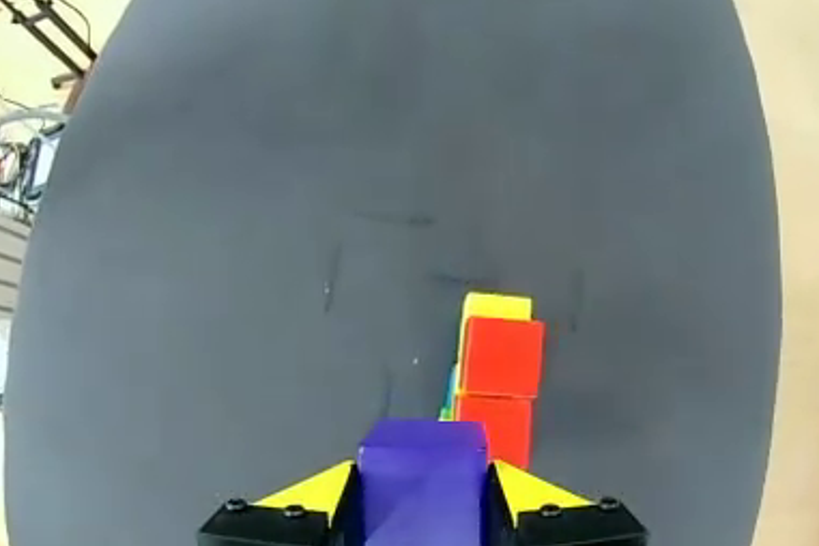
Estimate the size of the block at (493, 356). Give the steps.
Actual size ≈ 3.0 cm
Edges: (463, 354), (540, 360)
Apparent size = sqrt((540 - 463)^2 + (360 - 354)^2) = 77 px
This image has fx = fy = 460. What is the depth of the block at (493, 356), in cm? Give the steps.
Depth = focal length * actual size / apparent size = 460 * 3.0 / 77 = 17.9 cm
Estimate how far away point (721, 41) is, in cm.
33.0
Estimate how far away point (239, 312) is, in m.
0.30
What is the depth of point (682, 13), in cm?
33.5
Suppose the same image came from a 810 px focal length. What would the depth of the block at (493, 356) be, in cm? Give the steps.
Depth = focal length * actual size / apparent size = 810 * 3.0 / 77 = 31.6 cm
